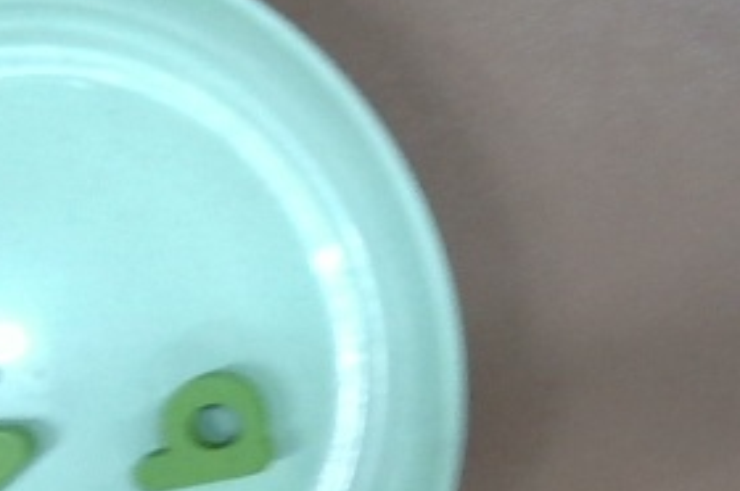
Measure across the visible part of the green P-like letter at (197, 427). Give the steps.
Physical size ≈ 2.3 cm
Endpoints: (190, 380), (207, 482)
Size in pixels = √((207 - 190)² + (482 - 380)²) = 103 px
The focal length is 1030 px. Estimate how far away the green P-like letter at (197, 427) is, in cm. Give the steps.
Depth = focal length · physical size / size in pixels = 1030 · 2.3 / 103 = 23.0 cm
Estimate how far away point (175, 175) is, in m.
0.233
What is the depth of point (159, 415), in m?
0.238
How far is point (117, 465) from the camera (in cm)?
24.0
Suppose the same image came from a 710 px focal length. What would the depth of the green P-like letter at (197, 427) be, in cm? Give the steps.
Depth = focal length · physical size / size in pixels = 710 · 2.3 / 103 = 15.9 cm
